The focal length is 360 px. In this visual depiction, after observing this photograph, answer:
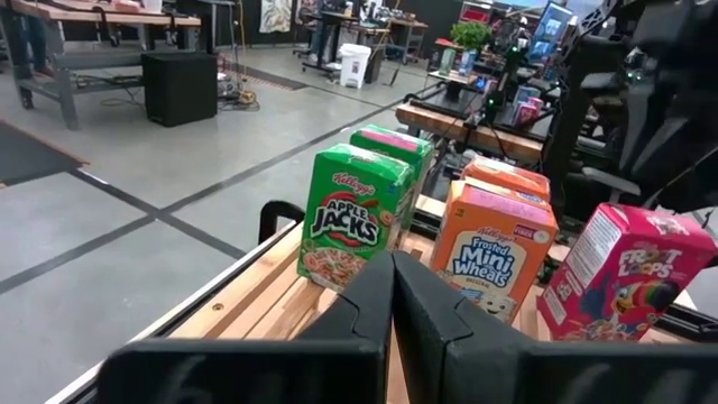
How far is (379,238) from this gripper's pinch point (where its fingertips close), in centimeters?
17.5

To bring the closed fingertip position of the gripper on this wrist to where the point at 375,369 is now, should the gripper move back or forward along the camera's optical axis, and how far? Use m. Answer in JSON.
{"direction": "back", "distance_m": 0.074}

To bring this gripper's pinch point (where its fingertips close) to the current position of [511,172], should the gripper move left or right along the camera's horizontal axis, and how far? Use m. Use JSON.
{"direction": "right", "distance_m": 0.122}

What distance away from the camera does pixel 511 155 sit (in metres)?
1.56

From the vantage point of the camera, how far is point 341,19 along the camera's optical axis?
5.22 metres

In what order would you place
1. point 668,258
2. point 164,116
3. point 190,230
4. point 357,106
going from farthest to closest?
point 357,106, point 164,116, point 190,230, point 668,258

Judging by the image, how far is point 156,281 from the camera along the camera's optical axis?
1591mm

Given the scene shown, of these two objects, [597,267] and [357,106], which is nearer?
[597,267]

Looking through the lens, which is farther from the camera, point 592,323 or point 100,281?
point 100,281

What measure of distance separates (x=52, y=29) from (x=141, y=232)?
201.6 centimetres

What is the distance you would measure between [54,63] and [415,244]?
11.079 feet

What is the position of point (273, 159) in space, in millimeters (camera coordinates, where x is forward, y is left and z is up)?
(2904, 704, 361)

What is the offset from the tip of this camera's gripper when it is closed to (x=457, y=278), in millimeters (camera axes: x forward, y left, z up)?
(171, -64, -38)

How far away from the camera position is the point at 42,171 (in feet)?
7.13

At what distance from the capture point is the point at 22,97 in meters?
2.90

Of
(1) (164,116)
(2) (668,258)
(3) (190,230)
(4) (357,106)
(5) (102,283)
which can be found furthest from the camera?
(4) (357,106)

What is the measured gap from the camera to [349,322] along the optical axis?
63 millimetres

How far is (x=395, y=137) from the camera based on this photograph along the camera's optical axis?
0.34 meters

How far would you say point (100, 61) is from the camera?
2.90 m

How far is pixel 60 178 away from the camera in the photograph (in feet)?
7.03

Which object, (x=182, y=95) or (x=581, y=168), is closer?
(x=581, y=168)

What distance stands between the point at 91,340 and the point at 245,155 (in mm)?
1834

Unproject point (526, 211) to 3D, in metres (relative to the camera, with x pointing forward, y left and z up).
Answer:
(0.253, -0.116, -0.004)

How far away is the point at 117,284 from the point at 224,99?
286.8 centimetres

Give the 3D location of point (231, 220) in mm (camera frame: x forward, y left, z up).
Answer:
(2097, 749, -89)

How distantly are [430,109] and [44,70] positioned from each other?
3284mm

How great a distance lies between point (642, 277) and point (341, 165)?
250 mm
